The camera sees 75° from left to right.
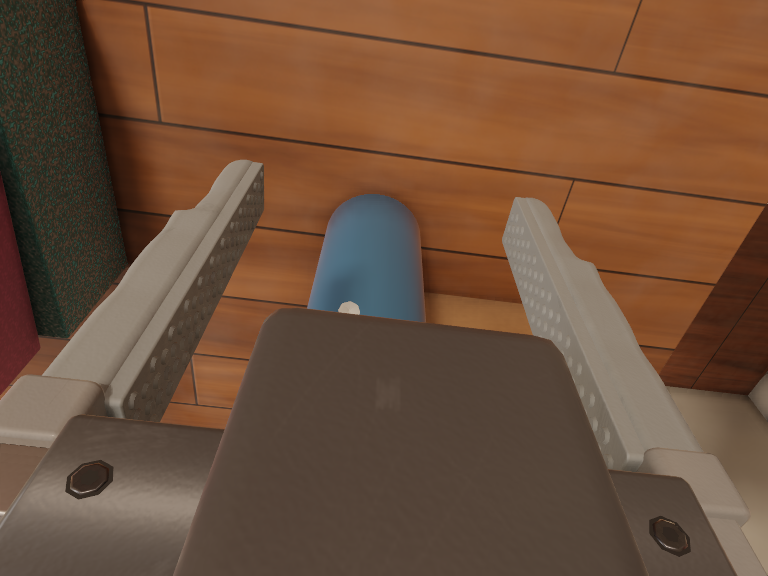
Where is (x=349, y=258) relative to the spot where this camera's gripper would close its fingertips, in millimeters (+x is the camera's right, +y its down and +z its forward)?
(-21, 11, 121)

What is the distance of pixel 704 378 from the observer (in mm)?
1476

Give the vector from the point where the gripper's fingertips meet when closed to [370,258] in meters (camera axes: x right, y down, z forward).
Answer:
(-0.009, 0.011, 0.118)

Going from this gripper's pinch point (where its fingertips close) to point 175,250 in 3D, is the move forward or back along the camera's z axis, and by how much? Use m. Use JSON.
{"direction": "back", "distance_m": 0.055}

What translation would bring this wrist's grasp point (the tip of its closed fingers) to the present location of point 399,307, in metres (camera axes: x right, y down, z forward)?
(0.007, 0.038, 0.091)

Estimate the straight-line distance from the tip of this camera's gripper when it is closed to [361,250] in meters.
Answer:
0.127

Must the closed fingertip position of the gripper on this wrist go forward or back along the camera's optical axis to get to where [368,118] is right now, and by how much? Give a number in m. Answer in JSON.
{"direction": "forward", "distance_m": 0.162}

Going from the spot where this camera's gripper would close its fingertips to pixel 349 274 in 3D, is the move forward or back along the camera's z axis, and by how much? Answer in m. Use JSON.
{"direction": "forward", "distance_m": 0.107}

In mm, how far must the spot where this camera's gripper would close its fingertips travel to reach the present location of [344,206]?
190

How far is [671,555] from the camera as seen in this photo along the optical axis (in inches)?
2.27

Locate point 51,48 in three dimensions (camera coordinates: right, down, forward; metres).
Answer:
(-0.183, -0.132, 0.276)

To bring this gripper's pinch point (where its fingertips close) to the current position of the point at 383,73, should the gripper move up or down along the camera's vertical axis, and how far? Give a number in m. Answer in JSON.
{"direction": "up", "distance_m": 0.105}

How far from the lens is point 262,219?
1.227 ft

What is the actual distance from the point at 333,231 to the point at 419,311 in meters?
0.092

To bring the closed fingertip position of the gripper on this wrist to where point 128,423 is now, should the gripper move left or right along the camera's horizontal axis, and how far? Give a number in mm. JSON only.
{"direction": "left", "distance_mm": 33}

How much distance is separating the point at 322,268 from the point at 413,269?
2.14 inches

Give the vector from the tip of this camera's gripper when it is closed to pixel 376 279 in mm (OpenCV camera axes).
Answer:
(-5, 24, 102)

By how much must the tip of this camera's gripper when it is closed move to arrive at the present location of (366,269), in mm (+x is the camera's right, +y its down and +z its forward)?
(-11, 18, 109)

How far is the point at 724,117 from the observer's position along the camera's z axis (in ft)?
1.057

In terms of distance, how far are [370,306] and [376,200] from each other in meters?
0.120
